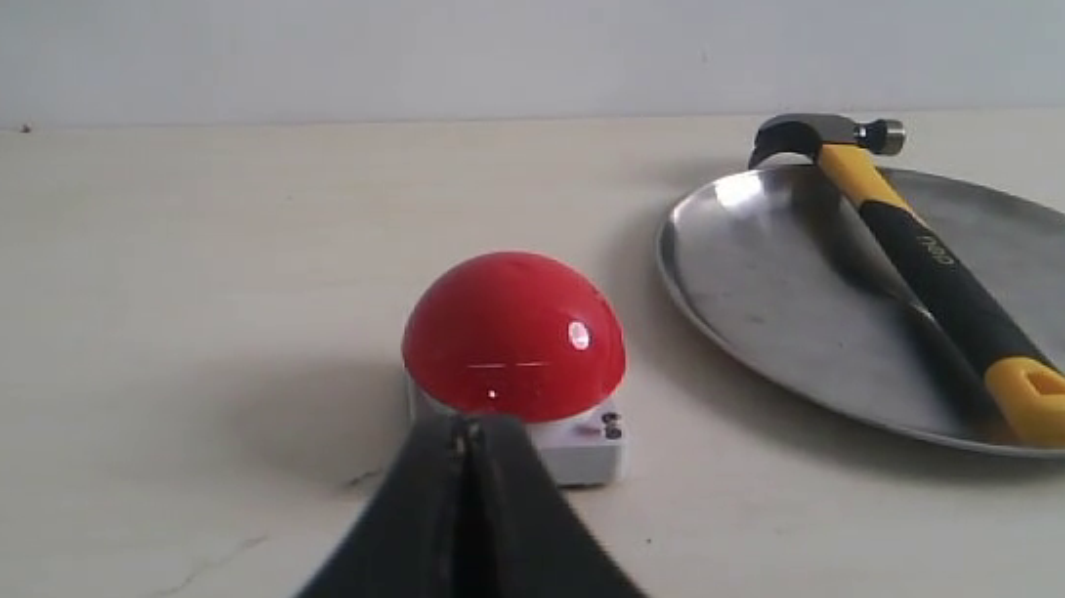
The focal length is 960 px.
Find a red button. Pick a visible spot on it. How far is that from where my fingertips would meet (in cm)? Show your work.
Where the fingertips would meet: at (473, 486), depth ≈ 12.0 cm
Red button: at (514, 335), depth ≈ 34.5 cm
Ahead = object depth - fingertip depth = 34.5 - 12.0 = 22.5 cm
Right of the fingertips ≈ 1.8 cm
Down from the fingertips ≈ 0.6 cm
Straight-line distance = sqrt(ahead^2 + right^2 + down^2) = sqrt(22.5^2 + 1.8^2 + 0.6^2) = 22.6 cm
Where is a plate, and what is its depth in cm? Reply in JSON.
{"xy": [774, 296], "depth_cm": 49.4}
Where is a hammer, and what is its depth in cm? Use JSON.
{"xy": [925, 262], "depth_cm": 46.1}
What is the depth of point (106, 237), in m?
0.545
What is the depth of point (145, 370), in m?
0.441
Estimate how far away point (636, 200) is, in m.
0.592
